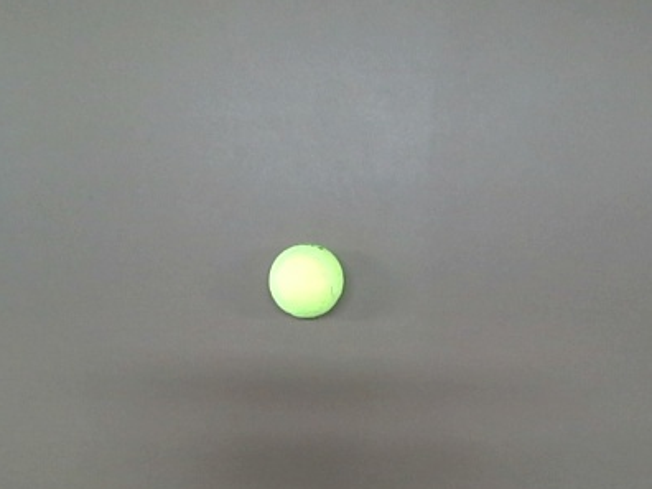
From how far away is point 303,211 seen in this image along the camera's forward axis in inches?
22.51

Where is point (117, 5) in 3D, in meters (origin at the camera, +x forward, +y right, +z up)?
(0.566, -0.176, 0.201)

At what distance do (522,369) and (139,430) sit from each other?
1.181 ft

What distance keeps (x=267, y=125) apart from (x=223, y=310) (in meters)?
0.168

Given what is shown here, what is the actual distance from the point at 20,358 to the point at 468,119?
456 mm

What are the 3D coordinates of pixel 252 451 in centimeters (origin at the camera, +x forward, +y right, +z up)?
(58.3, -6.9, -19.4)

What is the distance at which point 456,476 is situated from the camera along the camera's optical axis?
58.0 centimetres

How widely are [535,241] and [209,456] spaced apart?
1.177 feet

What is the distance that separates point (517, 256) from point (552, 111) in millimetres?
129

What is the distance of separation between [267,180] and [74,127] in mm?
173

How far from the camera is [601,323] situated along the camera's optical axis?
0.570 metres

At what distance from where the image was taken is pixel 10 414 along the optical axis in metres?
0.583

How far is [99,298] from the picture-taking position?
22.75 inches

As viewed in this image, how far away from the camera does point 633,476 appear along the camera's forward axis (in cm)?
57.6

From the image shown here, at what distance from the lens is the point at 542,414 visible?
577 millimetres

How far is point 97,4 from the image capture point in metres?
0.566

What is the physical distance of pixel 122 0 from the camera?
1.855ft

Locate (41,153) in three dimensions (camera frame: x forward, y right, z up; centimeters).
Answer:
(57.2, -24.8, 7.8)
